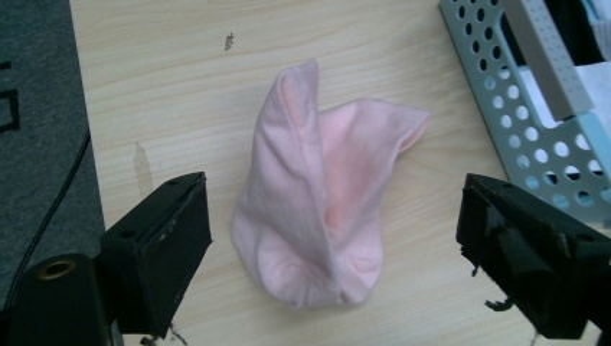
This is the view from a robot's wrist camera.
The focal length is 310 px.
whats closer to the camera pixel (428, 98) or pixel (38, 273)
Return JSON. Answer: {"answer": "pixel (38, 273)"}
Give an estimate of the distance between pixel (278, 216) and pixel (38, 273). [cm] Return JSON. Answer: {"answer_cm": 12.1}
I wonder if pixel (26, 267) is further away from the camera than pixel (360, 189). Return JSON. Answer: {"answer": true}
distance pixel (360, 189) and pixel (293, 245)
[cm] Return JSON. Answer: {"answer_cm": 7.0}
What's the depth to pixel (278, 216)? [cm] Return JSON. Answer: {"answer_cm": 17.6}
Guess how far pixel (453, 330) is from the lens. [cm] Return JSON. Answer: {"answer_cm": 21.0}
